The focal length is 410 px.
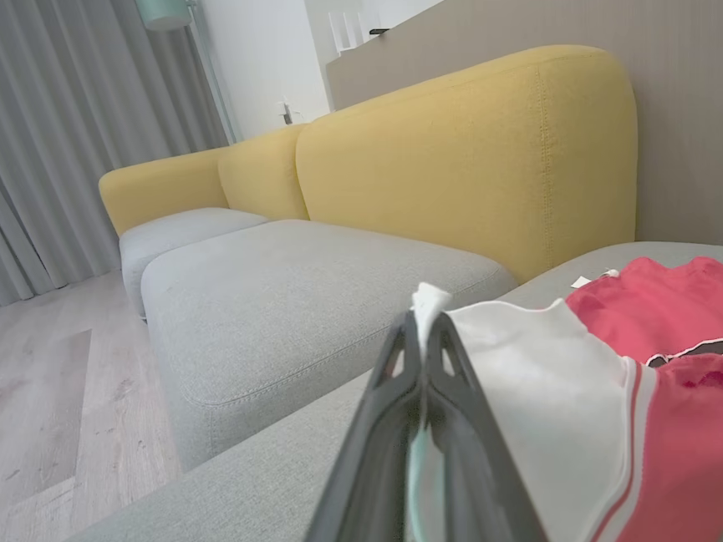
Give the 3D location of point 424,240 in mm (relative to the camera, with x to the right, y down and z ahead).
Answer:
(152, -74, 973)

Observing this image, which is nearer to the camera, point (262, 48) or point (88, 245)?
point (262, 48)

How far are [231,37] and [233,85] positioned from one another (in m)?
0.32

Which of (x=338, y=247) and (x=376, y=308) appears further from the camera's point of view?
(x=338, y=247)

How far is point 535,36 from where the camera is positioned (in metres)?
0.91

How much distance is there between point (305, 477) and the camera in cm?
27.8

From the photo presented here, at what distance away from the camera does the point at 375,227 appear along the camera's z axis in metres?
1.17

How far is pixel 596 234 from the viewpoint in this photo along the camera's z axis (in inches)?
27.86

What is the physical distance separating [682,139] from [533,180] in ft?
1.10

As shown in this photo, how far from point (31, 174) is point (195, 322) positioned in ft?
9.80

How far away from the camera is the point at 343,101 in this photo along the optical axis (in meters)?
1.74

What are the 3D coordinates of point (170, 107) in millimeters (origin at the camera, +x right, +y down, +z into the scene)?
(-1388, -1200, 3241)

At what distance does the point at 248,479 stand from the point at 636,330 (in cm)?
32.8

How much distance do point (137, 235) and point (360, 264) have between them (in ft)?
5.32

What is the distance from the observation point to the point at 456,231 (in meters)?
0.85

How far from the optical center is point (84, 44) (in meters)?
2.95

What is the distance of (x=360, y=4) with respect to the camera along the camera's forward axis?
5.888 ft

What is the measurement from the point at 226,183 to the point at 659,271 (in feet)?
7.99

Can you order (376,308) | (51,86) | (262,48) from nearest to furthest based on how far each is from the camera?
(376,308)
(262,48)
(51,86)

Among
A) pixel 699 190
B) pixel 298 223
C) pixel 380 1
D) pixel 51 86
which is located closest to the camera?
pixel 699 190

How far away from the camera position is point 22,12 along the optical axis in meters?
2.78

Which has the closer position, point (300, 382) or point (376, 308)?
point (300, 382)

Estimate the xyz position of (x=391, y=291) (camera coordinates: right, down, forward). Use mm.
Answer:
(48, 32, 637)
